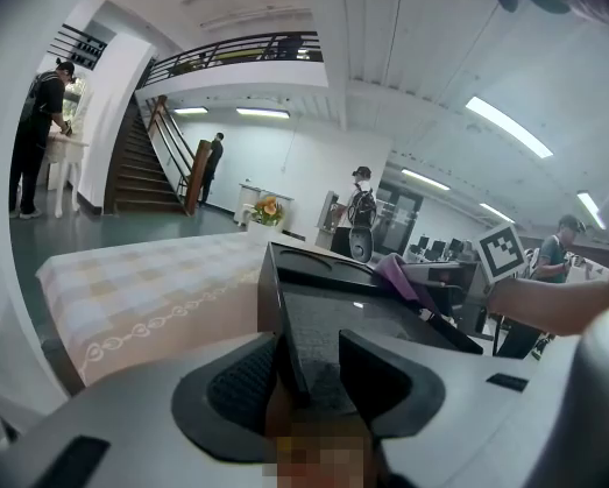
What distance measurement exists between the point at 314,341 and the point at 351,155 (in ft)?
12.153

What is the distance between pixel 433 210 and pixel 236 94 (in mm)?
5480

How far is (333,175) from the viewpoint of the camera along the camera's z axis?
333.4cm

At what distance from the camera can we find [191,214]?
272.2 cm

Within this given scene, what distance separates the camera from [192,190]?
2.581 m

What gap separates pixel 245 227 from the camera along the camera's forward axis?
322.4 cm

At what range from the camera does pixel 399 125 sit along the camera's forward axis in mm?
2489

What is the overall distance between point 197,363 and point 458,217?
5913 mm

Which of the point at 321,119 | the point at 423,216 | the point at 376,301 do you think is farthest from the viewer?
the point at 423,216

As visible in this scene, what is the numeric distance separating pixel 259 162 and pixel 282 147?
1.985ft

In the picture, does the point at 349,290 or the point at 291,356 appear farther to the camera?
the point at 349,290

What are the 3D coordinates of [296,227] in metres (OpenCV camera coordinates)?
(-0.172, -0.341, 3.643)

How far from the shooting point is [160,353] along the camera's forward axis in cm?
11.7

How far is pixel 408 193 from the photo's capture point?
415.8cm

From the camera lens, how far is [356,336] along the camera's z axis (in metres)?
0.088

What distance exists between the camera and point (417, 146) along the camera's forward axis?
2.869m

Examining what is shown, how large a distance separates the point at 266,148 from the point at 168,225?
2.597 metres

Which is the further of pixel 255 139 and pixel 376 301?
pixel 255 139

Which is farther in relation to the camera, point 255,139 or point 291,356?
point 255,139

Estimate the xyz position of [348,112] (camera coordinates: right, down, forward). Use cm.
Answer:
(77.9, -236.2, 267.4)

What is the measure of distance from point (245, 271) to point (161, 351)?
0.727 feet

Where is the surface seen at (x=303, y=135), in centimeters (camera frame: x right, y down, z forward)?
(-3.1, -226.5, 334.4)

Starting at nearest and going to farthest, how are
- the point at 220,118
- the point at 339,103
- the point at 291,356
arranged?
the point at 291,356 → the point at 339,103 → the point at 220,118
